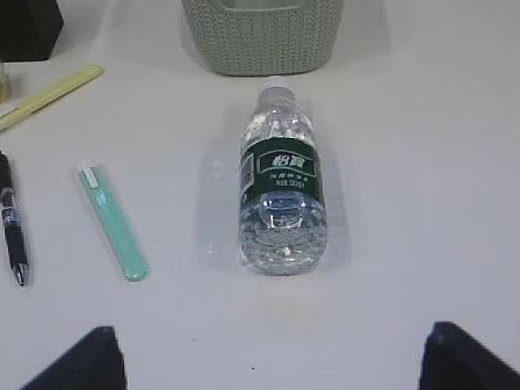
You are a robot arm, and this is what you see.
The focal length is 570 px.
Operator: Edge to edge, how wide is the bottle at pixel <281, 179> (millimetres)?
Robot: 58 mm
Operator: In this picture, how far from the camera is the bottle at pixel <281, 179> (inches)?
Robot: 15.0 in
